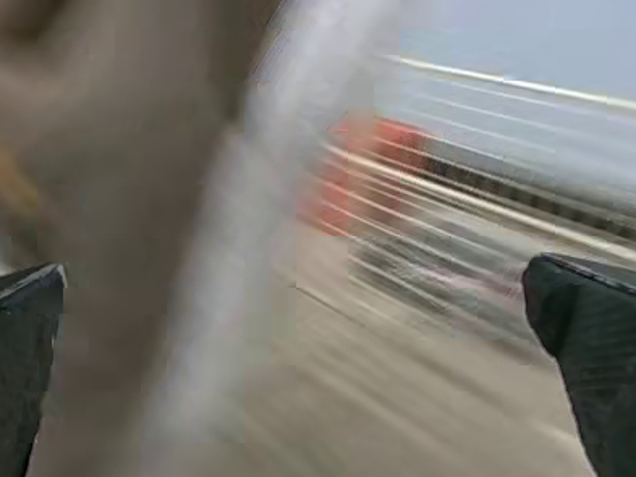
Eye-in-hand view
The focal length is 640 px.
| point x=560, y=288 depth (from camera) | 0.099 m |
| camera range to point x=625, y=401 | 0.082 m |
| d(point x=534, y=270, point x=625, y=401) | 0.028 m |
